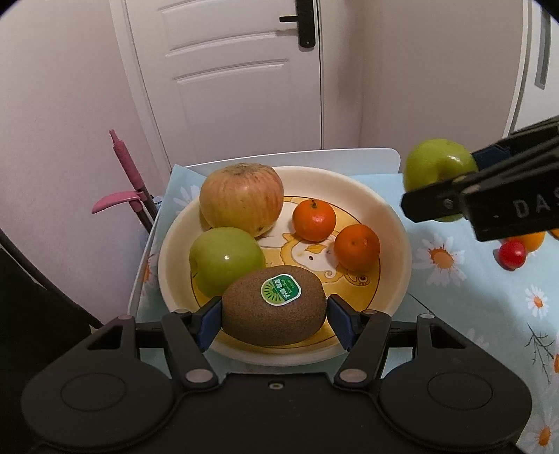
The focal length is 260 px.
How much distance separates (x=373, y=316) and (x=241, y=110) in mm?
1140

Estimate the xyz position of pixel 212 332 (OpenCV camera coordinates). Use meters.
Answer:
(-0.031, 0.045, 0.120)

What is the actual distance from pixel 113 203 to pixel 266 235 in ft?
1.079

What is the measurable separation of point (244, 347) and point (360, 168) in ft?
0.809

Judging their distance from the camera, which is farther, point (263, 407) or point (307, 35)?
point (307, 35)

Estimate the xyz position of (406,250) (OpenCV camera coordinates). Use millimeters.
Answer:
(99, 6, 182)

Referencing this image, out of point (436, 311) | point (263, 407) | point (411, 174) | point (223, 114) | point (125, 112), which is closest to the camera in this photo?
point (263, 407)

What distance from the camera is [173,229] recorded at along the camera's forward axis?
218 mm

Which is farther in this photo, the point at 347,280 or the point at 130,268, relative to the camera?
the point at 130,268

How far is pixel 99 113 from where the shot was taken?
68.4cm

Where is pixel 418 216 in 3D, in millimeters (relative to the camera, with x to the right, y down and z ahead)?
(79, -14, 129)

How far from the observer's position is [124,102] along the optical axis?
2.754ft

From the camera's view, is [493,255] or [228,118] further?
[228,118]

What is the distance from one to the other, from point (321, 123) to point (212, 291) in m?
1.135

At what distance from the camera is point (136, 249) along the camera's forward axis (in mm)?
957

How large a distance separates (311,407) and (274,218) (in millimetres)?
182

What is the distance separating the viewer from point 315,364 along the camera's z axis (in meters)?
0.165

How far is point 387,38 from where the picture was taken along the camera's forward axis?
63.2 centimetres

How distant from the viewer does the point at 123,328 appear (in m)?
0.082

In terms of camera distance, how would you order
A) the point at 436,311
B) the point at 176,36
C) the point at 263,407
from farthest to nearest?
1. the point at 176,36
2. the point at 436,311
3. the point at 263,407

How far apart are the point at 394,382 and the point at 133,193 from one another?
47.3 cm

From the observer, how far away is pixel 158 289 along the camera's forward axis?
0.184 metres

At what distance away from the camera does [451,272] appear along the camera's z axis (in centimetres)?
20.4
